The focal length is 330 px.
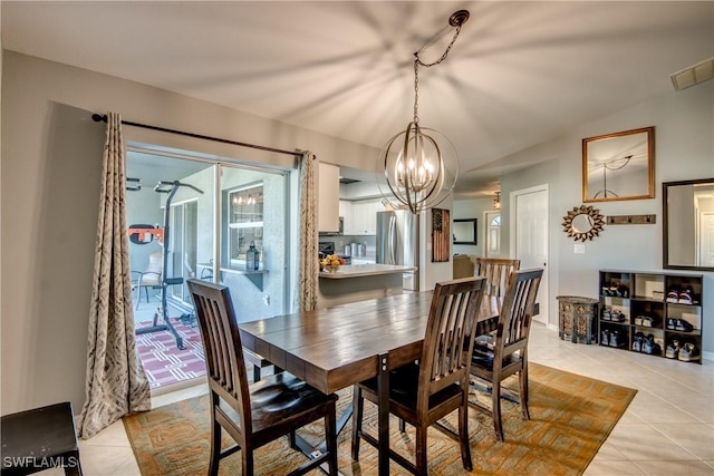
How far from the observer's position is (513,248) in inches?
217

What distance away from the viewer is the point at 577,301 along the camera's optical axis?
416 centimetres

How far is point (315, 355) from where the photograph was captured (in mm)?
1538

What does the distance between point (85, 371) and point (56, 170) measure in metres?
1.39

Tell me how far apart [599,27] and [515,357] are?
99.9 inches

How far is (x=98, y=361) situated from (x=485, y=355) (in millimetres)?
2679

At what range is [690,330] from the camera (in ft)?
11.7

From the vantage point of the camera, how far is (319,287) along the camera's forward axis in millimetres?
3648

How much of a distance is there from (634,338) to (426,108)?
3583mm

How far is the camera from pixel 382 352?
1.57 metres

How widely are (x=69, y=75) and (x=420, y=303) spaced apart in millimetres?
2953

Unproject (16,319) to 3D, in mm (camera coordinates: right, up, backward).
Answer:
(-2118, -506, -2064)

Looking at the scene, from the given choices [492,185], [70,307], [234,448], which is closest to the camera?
[234,448]

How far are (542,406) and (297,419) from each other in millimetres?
2043

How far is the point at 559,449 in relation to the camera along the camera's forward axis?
2049 millimetres

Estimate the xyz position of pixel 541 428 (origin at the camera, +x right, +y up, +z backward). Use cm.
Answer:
(126, -131, -228)

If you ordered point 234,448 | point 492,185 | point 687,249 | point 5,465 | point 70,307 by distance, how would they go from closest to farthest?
point 5,465
point 234,448
point 70,307
point 687,249
point 492,185

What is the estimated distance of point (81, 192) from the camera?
2.29 meters

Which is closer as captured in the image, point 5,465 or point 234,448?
point 5,465

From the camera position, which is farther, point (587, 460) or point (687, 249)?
point (687, 249)

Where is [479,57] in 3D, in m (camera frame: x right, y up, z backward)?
(0.99, 1.47, -2.71)

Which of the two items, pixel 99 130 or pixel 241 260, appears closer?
pixel 99 130

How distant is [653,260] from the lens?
12.7 feet
